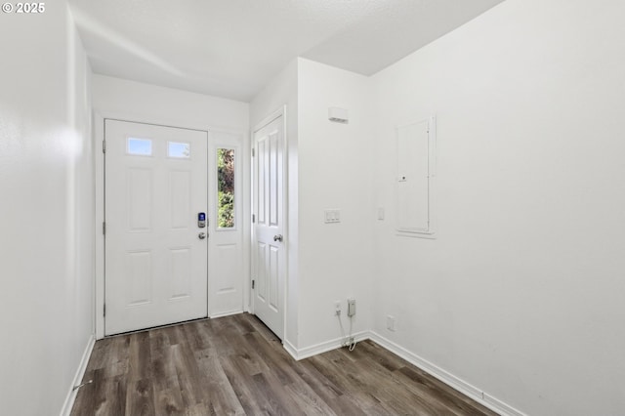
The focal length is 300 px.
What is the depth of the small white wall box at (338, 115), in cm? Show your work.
Endpoints: (328, 115), (348, 115)
Actual span: about 18.3 cm
Apparent span = 348 - 328 = 20 px
Distance = focal length * actual span / apparent span = 300 * 18.3 / 20 = 274.5 cm
